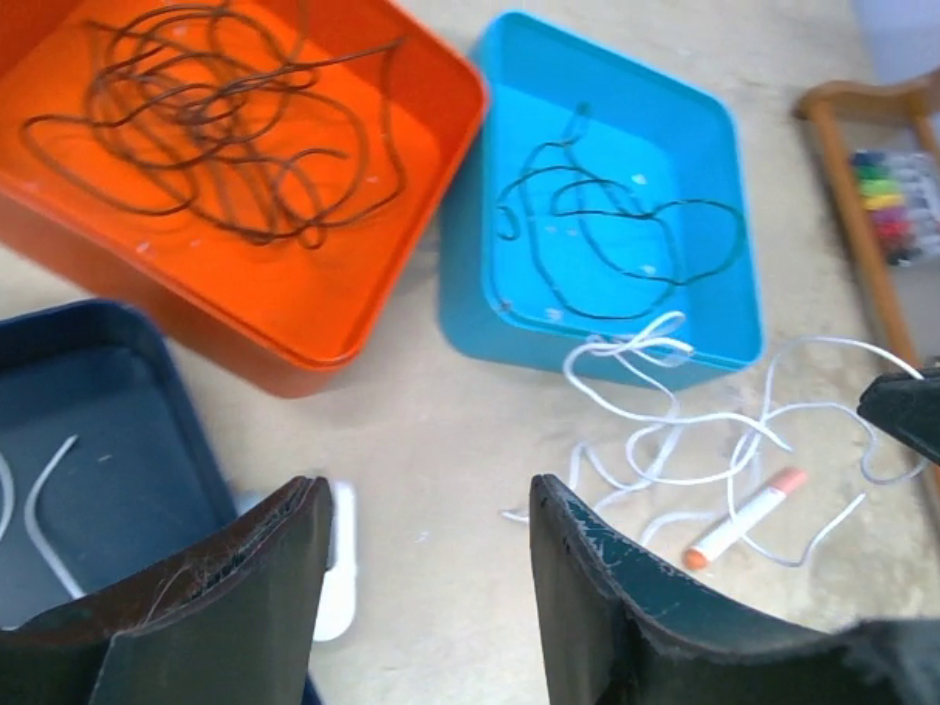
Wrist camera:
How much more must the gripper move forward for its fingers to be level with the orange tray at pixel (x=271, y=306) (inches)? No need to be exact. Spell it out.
six inches
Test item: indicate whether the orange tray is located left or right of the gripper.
left
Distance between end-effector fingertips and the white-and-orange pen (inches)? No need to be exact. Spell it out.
fifteen inches
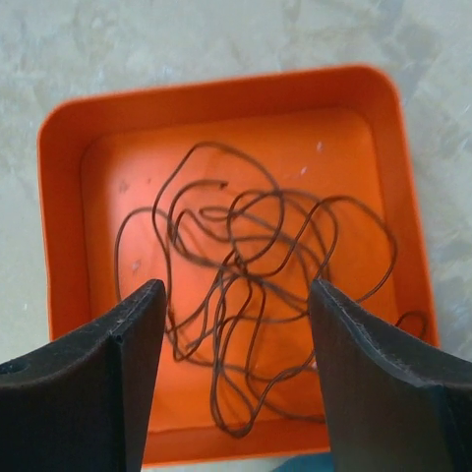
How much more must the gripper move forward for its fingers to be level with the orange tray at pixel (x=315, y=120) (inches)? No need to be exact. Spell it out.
six inches
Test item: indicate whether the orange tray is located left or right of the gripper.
right
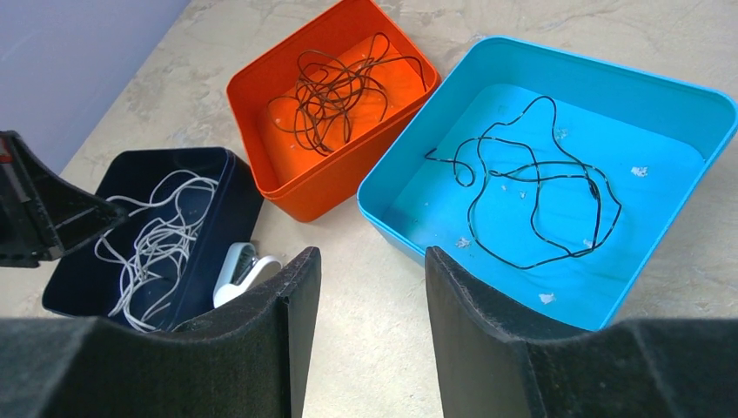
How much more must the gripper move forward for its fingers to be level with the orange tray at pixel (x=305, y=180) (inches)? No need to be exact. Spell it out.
six inches
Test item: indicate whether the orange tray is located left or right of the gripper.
left
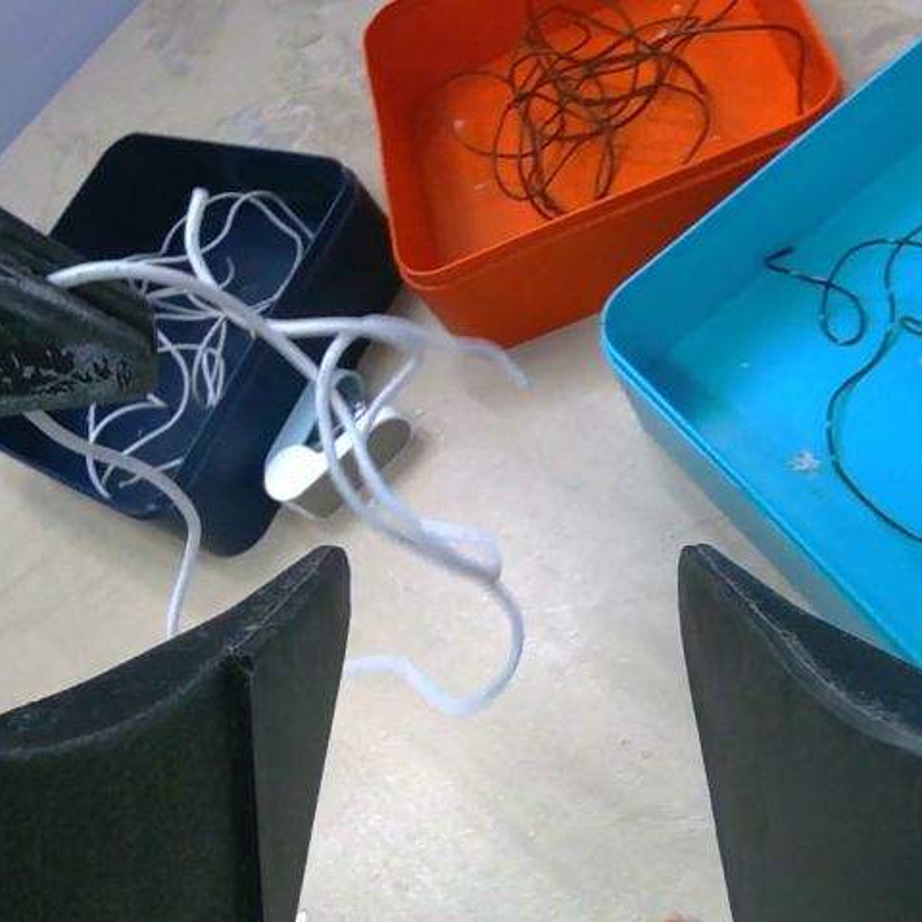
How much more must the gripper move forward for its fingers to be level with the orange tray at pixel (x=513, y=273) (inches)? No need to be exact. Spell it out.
seven inches
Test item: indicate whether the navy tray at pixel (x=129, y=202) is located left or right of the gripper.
left
